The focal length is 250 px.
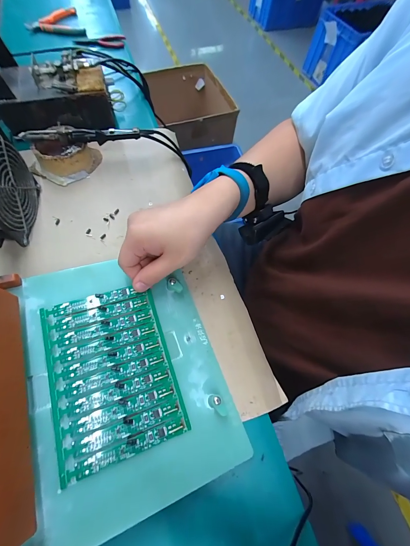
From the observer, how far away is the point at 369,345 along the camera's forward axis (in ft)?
0.762

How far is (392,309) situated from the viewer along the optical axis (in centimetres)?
20.8

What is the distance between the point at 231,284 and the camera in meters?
0.361

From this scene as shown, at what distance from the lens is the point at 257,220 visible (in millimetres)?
355

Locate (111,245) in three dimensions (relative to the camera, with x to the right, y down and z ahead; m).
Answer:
(-0.138, -0.041, 0.357)

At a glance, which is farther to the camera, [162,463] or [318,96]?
[318,96]

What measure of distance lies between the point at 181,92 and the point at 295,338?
152.4 centimetres

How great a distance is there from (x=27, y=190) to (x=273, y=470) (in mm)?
463

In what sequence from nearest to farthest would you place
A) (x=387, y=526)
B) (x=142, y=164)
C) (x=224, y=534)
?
(x=224, y=534)
(x=142, y=164)
(x=387, y=526)

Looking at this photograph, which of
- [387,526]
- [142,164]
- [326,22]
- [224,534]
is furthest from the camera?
[326,22]

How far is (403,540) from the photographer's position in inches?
33.57

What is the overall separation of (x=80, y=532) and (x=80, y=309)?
18.9 centimetres

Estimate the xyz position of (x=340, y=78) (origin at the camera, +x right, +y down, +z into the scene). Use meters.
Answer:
(0.147, -0.215, 0.278)

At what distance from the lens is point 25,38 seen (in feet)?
1.984

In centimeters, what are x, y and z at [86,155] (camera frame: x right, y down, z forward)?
(-19.8, -19.6, 39.8)

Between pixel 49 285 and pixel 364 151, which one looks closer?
pixel 364 151

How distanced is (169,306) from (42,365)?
148 millimetres

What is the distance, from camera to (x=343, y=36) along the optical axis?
1507 mm

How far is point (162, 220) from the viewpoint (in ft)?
0.888

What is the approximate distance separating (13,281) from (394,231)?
366mm

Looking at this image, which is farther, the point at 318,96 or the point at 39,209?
the point at 39,209

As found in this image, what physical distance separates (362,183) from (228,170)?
15.4 cm

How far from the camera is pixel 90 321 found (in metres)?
0.275
